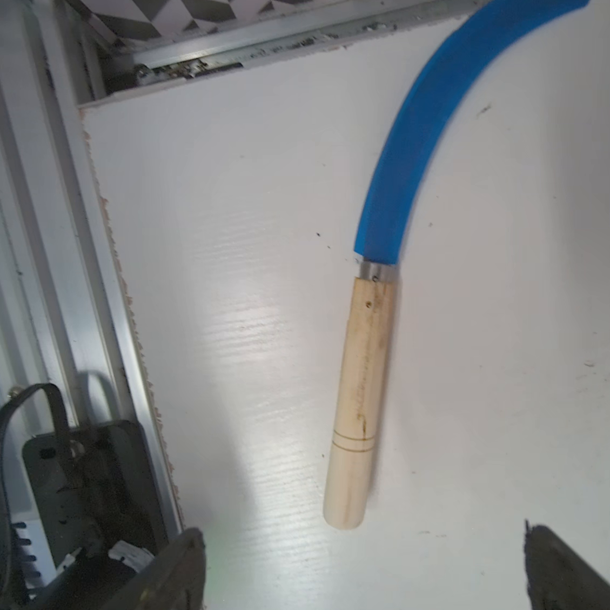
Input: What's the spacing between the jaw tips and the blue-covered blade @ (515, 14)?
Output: 234 millimetres in a straight line.
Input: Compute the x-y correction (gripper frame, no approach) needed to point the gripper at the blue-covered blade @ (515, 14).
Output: It's 86 millimetres to the right and 139 millimetres up.
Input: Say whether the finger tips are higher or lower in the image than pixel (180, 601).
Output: In the image, the finger tips appear higher than pixel (180, 601).
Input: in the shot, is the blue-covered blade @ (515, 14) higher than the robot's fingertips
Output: Yes.
